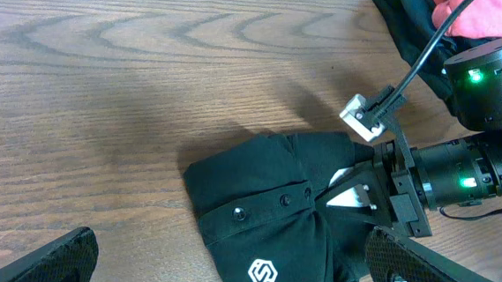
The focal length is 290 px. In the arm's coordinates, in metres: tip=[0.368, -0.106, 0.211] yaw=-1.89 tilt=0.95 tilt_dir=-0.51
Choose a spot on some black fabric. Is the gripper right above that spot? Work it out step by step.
Black fabric: pixel (285, 233)
Going straight down, the gripper lands at: (173, 269)
Gap right in the picture ≈ 0.098 m
Gap up in the picture ≈ 0.032 m
Picture right, in the arm's axes = (cos(yaw), sin(yaw)) = (cos(-1.89), sin(-1.89)) = (-0.314, -0.949)
Picture up, in the arm's axes = (-sin(yaw), cos(yaw)) = (0.949, -0.314)
Move = gap right * picture right + gap up * picture up = 0.098 * (-0.314, -0.949) + 0.032 * (0.949, -0.314) = (0.000, -0.103) m
Goal = tip + move = (0.368, -0.106) + (0.000, -0.103) = (0.368, -0.209) m
Distance to move = sqrt(0.000^2 + (-0.103)^2) = 0.103 m
Lined up (within 0.02 m)? 0.103 >= 0.02, so no
